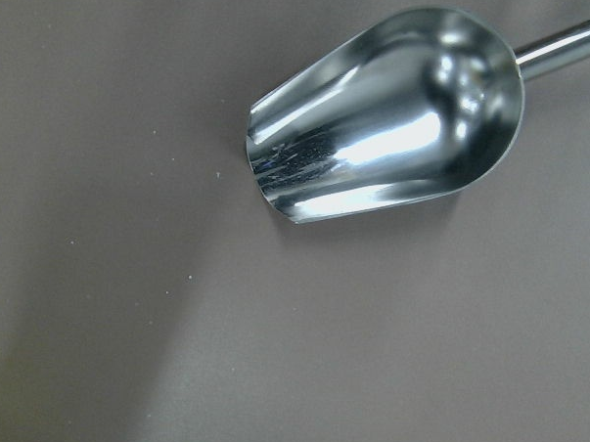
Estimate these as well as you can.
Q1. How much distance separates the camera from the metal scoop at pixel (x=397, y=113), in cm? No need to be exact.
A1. Close to 25 centimeters.

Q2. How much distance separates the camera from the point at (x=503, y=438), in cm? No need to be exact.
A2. Close to 28 centimeters.

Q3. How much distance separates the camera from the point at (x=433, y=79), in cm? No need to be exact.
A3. Close to 25 centimeters.

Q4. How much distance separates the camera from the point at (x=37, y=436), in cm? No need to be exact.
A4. Close to 27 centimeters.

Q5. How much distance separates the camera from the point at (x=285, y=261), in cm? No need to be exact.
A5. Close to 27 centimeters.

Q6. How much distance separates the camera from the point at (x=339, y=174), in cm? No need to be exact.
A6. Close to 26 centimeters.

